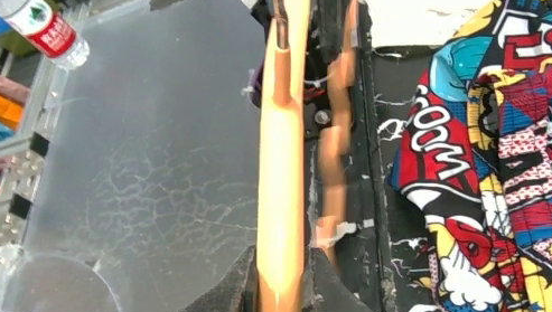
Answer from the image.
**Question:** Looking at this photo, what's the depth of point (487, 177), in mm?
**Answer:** 398 mm.

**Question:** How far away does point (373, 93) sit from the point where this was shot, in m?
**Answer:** 0.557 m.

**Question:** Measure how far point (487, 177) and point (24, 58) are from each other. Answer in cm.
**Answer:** 279.9 cm.

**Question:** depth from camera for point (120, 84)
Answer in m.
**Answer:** 0.787 m.

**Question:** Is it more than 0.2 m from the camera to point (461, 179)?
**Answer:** Yes.

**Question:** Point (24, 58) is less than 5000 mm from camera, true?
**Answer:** Yes.

